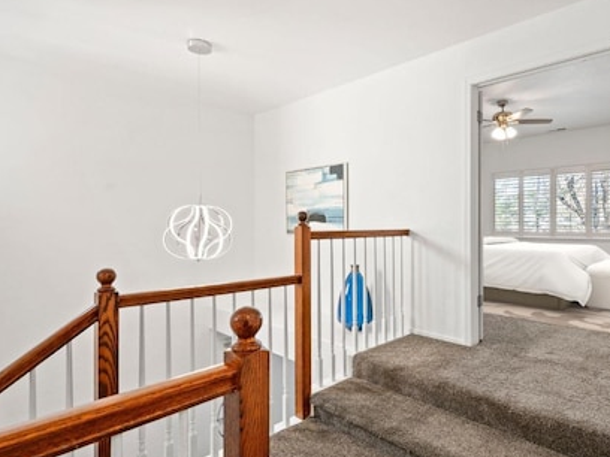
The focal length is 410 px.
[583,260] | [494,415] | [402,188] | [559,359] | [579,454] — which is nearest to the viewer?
[579,454]

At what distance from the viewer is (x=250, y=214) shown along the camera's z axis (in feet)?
17.0

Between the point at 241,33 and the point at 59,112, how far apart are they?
199 centimetres

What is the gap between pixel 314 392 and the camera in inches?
105

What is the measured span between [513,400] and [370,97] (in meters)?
2.69

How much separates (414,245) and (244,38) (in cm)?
200

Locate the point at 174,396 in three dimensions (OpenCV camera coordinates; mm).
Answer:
(-255, 341, 891)

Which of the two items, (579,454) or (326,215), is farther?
(326,215)

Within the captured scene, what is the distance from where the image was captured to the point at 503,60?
262 cm

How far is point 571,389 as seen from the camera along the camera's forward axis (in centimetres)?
200

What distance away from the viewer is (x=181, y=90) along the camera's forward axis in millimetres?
4283

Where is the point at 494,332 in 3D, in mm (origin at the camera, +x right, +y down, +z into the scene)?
(1526, 832, 3093)

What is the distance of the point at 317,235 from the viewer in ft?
8.68

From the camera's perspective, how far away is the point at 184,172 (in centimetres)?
468

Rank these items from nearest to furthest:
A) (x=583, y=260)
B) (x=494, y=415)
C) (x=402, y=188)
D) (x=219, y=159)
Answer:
(x=494, y=415) < (x=402, y=188) < (x=583, y=260) < (x=219, y=159)

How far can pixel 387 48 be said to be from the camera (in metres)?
3.04

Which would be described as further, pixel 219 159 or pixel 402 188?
pixel 219 159

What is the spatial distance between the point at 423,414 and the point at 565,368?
941 mm

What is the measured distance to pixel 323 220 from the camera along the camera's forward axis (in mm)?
4163

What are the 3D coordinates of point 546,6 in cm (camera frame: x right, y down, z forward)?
(150, -138, 231)

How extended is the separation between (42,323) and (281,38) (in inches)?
122

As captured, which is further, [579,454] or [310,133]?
[310,133]

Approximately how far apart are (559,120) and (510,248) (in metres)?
2.40
